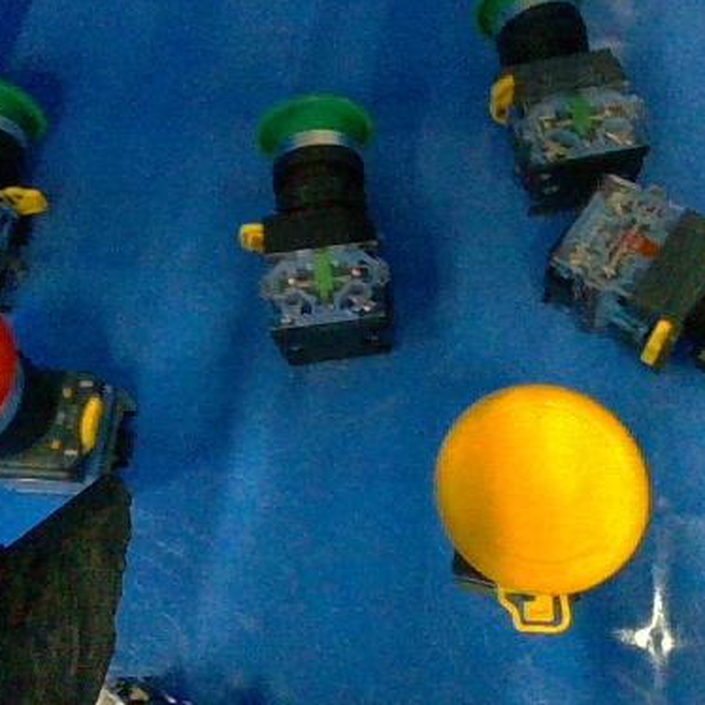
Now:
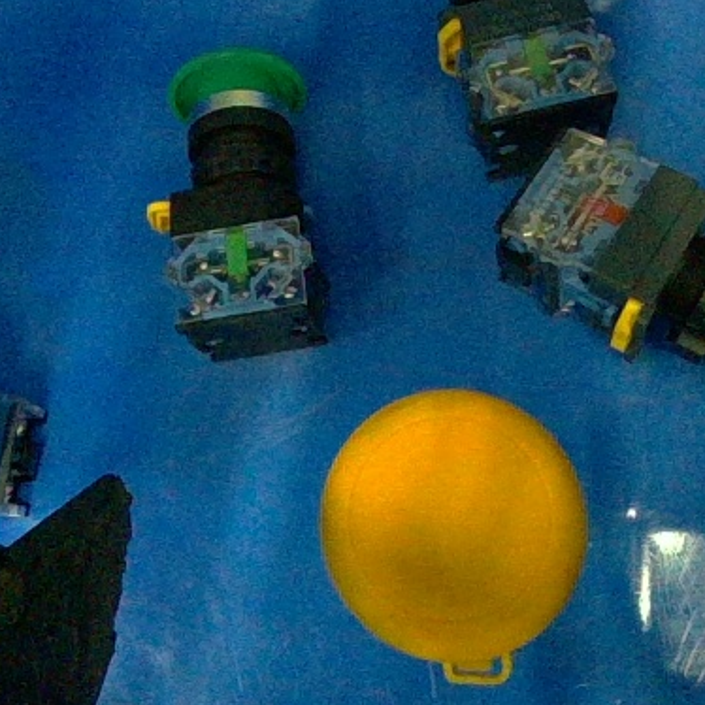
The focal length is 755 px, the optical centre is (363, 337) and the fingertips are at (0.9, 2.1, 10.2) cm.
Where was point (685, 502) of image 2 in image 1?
[702, 494]
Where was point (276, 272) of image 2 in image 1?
[357, 288]
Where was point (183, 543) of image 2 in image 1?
[268, 523]
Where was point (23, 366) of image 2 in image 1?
[115, 364]
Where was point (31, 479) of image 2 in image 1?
[125, 465]
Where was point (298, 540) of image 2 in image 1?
[370, 519]
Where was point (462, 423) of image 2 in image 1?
[550, 409]
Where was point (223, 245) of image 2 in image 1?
[311, 264]
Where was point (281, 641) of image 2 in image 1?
[356, 608]
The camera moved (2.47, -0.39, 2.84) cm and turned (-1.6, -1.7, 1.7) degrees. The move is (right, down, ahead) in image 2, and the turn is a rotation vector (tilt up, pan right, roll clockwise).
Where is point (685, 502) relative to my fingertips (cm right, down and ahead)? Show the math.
In image 1: (702, 494)
Lens distortion: small
Without the rotation = (702, 494) rotated by (1.6, 1.7, -1.7) degrees = (732, 464)
Shift in x = 732 - 685 = 47 px
Pixels from centre = 732 - 363 = 369 px
Depth = (focal length * move right - pixels from centre * move ahead) / shift = (755 * 2.47 - 369 * 2.84) / 47 = (1864.85 - 1047.96) / 47 = 816.89 / 47 = 17.4 cm
Right of the camera = (x - centre x) * depth / focal length = (685 - 363) * 17.4 / 755 = 7.4 cm
Down from the camera = (y - centre y) * depth / focal length = (502 - 337) * 17.4 / 755 = 3.8 cm
Offset = (right, down, depth) - fingertips = (7.4, 3.8, 17.4) - (0.9, 2.1, 10.2) = (6.5, 1.7, 7.2) cm
Would the fingertips close on that exact spot? no
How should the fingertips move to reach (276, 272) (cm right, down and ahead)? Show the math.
In image 1: (357, 288)
Lens distortion: small
Without the rotation = (357, 288) rotated by (1.6, 1.7, -1.7) degrees = (378, 267)
Shift in x = 378 - 276 = 102 px
Pixels from centre = 378 - 363 = 15 px
Depth = (focal length * move right - pixels from centre * move ahead) / shift = (755 * 2.47 - 15 * 2.84) / 102 = (1864.85 - 42.6) / 102 = 1822.25 / 102 = 17.9 cm
Right of the camera = (x - centre x) * depth / focal length = (276 - 363) * 17.9 / 755 = -2.1 cm
Down from the camera = (y - centre y) * depth / focal length = (272 - 337) * 17.9 / 755 = -1.5 cm
Offset = (right, down, depth) - fingertips = (-2.1, -1.5, 17.9) - (0.9, 2.1, 10.2) = (-3.0, -3.6, 7.7) cm
Would the fingertips close on that exact spot? no
